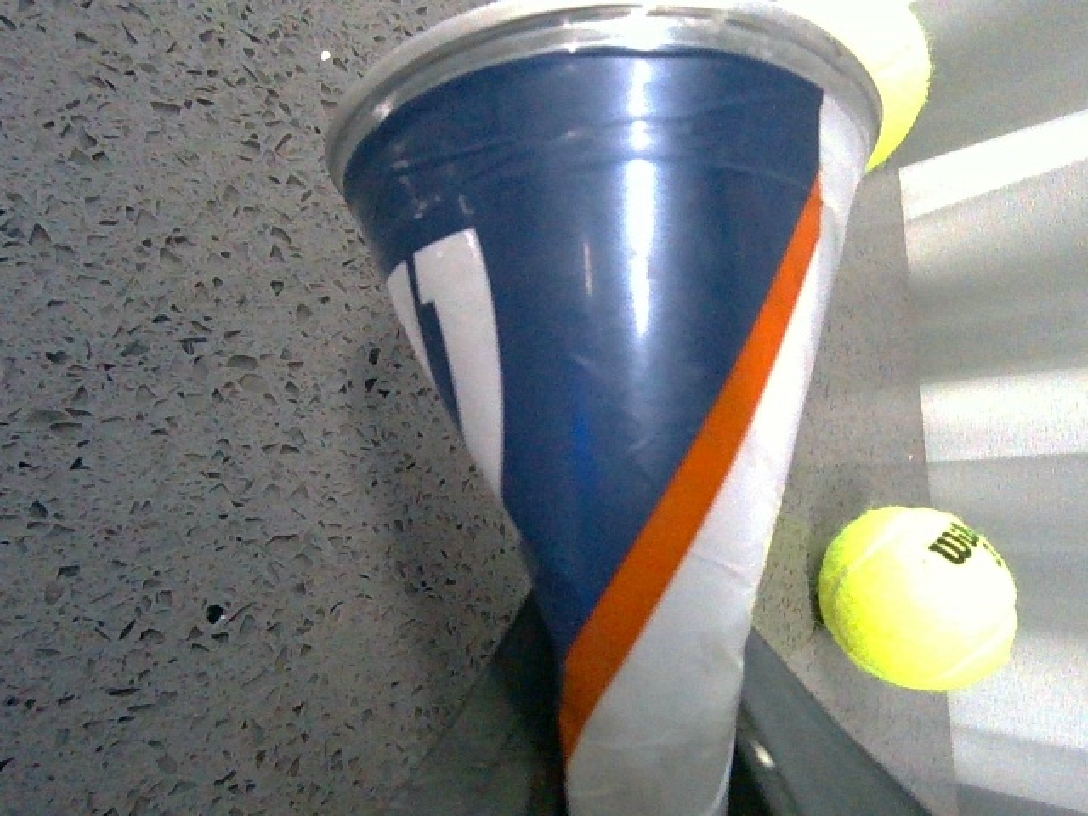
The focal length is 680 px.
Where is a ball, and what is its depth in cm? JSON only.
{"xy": [915, 587], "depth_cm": 23.7}
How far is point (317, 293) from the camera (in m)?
0.12
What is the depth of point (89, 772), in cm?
9.2
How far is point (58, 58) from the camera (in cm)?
9.9
